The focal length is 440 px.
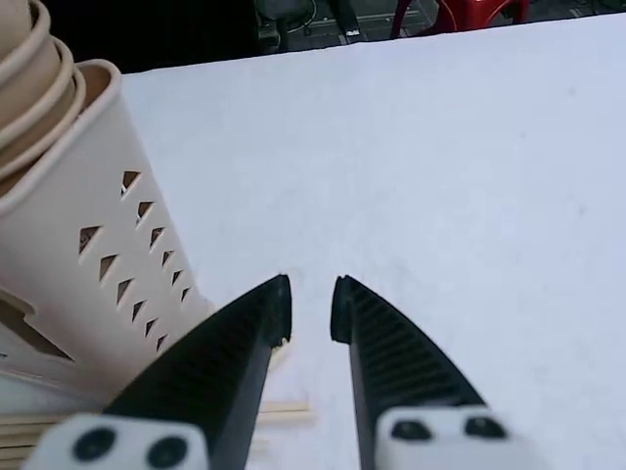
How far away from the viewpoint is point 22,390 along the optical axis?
243 millimetres

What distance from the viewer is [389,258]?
11.13 inches

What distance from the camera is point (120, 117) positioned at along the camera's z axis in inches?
5.43

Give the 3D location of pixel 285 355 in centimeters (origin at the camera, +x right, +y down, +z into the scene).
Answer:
(-1.3, 7.2, 25.0)

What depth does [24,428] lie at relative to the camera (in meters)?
0.23

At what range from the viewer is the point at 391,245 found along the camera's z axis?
11.35 inches

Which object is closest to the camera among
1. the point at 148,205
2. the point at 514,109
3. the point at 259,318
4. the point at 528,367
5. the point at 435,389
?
the point at 435,389

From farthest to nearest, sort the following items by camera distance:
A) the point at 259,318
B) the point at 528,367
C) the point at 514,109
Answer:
the point at 514,109, the point at 528,367, the point at 259,318

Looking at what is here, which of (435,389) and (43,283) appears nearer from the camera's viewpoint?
(435,389)

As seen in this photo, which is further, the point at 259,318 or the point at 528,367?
the point at 528,367

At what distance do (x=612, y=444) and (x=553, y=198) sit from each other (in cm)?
15.3

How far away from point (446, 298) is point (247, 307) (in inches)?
6.95

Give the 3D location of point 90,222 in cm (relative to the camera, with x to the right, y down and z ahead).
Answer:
(-6.8, -0.2, 13.9)

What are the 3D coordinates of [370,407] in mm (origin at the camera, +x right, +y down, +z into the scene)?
(12, 34, 84)

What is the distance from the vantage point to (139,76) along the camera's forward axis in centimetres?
40.0

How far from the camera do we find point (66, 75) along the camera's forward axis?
0.12 metres

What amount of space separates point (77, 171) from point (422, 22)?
132.2cm

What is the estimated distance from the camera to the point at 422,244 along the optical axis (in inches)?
11.30

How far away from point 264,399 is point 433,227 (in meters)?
0.15

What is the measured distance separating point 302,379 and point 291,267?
0.07 m

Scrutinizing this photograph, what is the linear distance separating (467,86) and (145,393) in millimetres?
360

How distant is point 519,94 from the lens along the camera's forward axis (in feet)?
1.19
